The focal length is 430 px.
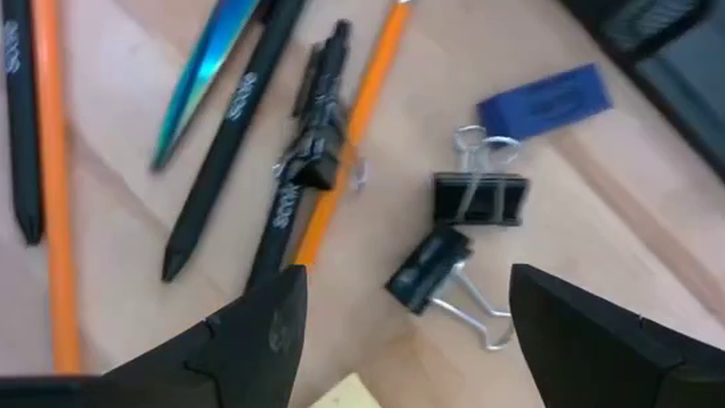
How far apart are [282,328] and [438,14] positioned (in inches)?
5.65

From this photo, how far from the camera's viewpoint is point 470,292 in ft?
0.538

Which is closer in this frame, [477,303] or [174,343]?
[174,343]

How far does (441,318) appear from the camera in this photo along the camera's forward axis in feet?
0.535

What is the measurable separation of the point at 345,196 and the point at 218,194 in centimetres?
4.7

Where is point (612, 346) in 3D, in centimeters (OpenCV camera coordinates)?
(4.0, 2.3, 6.6)

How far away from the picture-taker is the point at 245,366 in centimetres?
6.7

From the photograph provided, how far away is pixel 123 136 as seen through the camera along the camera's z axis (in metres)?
0.169

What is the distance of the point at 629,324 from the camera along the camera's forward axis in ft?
0.232

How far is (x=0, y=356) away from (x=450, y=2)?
0.217 meters

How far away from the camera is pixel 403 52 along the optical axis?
0.174m

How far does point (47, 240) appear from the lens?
0.163 meters

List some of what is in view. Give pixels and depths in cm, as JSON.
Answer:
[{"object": "orange pencil", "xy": [375, 75], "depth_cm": 16.9}]

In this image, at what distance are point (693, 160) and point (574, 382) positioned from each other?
14.3 centimetres

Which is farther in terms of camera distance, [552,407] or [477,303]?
[477,303]

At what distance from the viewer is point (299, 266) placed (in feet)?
0.347

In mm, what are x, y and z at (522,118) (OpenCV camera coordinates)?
(62, -33, 166)
